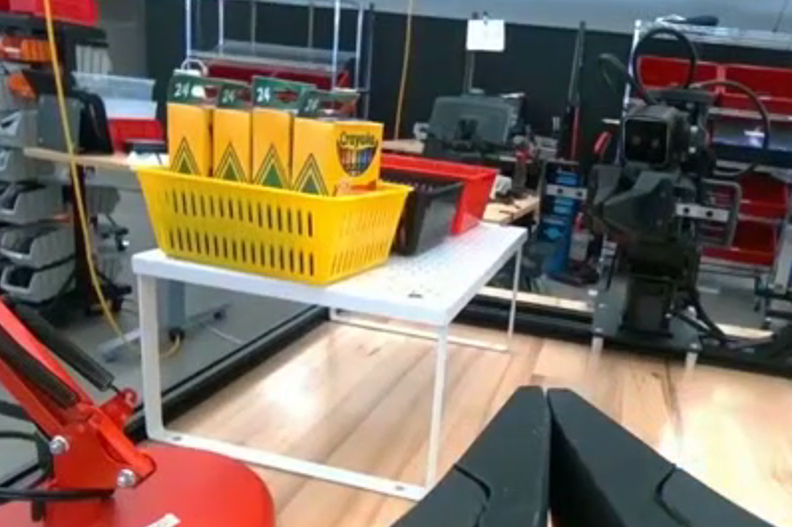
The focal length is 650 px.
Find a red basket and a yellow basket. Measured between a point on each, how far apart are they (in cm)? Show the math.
Red basket: at (476, 175), depth ≈ 60.7 cm
Yellow basket: at (251, 227), depth ≈ 39.7 cm
Offset in the image plane ≈ 15.4 cm
Depth offset = 60.7 − 39.7 = 21.0 cm
Straight-line distance = √(offset in the image plane² + depth offset²) = √(15.4² + 21.0²) = 26.0 cm
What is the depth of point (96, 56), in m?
2.488
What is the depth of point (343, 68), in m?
4.413
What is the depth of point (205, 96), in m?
0.412
